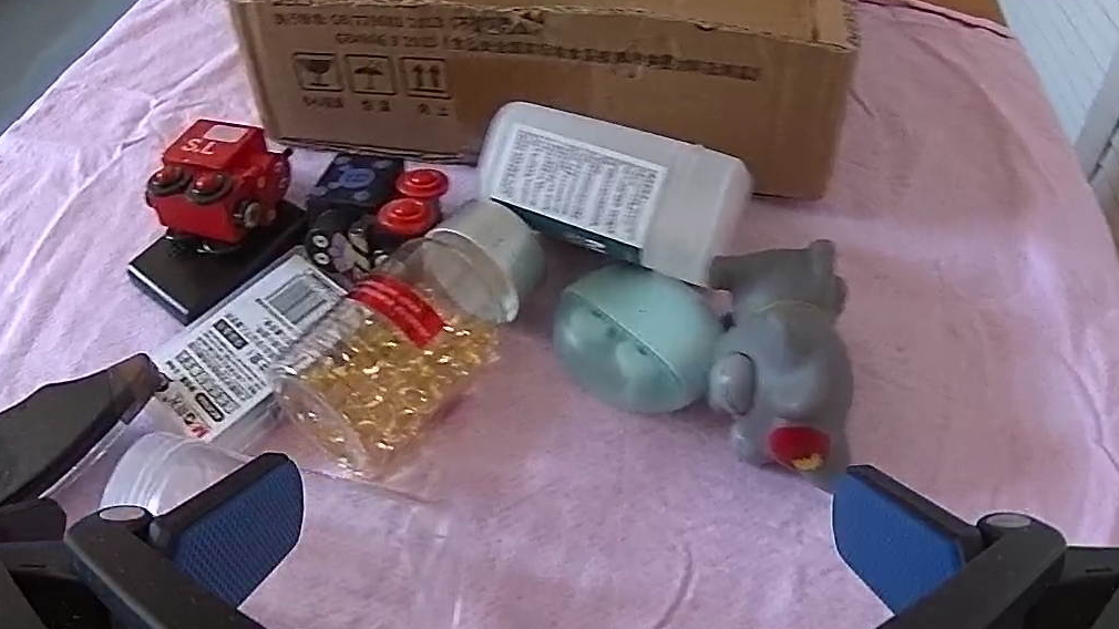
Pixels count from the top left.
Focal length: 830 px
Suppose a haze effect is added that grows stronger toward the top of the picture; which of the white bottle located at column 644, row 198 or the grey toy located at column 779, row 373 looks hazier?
The white bottle.
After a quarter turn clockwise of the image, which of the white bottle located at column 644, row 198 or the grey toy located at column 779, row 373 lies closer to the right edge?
The white bottle.
